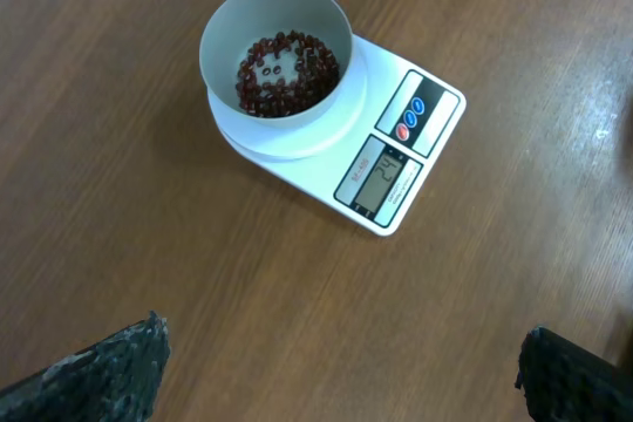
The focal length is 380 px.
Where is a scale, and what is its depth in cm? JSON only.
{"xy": [381, 130], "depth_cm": 34.3}
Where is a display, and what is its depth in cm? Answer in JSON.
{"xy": [381, 177], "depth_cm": 33.7}
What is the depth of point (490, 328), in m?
0.325
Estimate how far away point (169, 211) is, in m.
0.361
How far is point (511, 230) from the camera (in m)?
0.341
